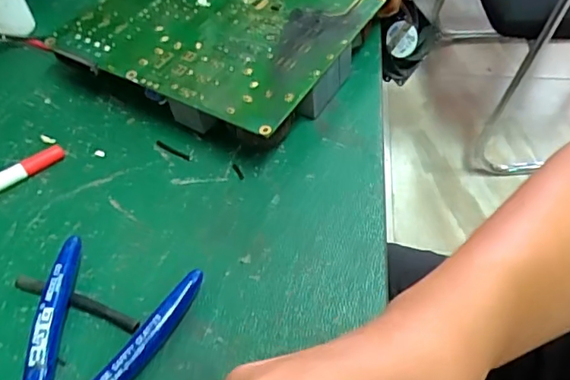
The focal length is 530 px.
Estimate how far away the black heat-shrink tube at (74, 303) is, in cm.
28.3
